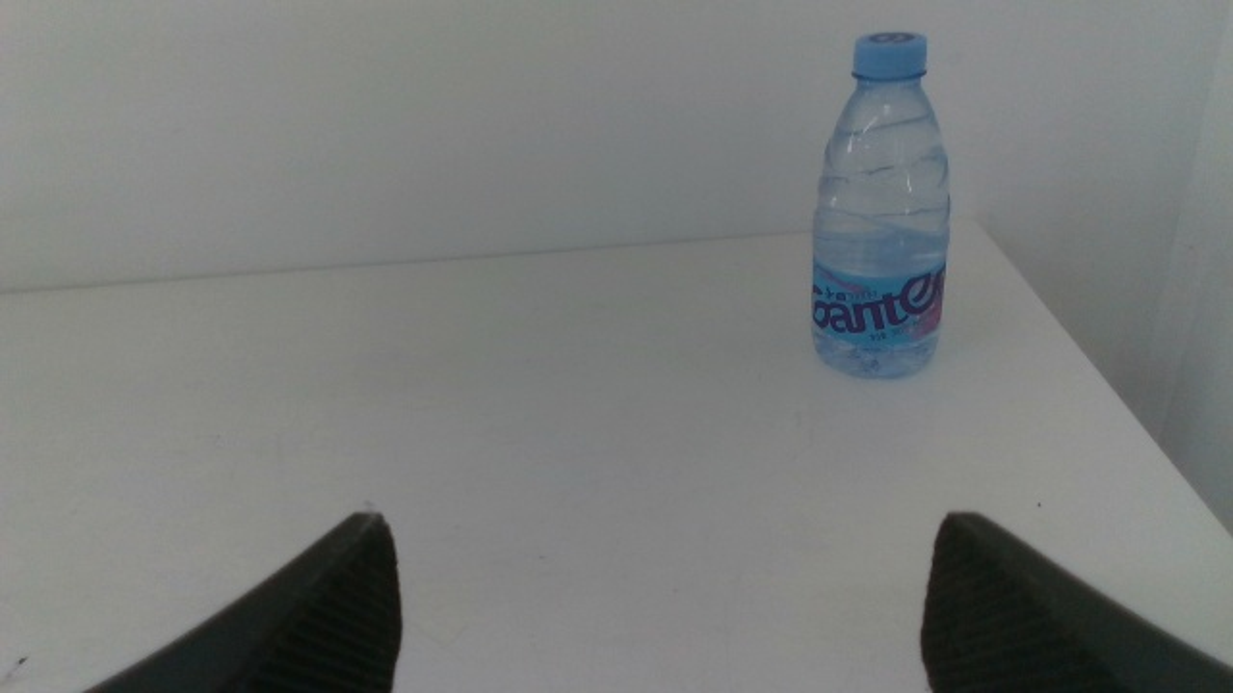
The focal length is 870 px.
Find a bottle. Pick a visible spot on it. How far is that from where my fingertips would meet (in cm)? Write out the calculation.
Where the fingertips would meet: pixel (664, 577), depth: about 11.9 cm
Bottle: pixel (883, 185), depth: about 40.2 cm
Ahead = object depth - fingertip depth = 40.2 - 11.9 = 28.3 cm
Right of the fingertips: about 11.6 cm
Down from the fingertips: about -10.5 cm
Total distance = sqrt(ahead^2 + right^2 + down^2) = sqrt(28.3^2 + 11.6^2 + (-10.5)^2) = 32.3 cm
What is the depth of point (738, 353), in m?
0.493
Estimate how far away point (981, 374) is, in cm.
45.5
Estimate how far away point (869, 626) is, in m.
0.318
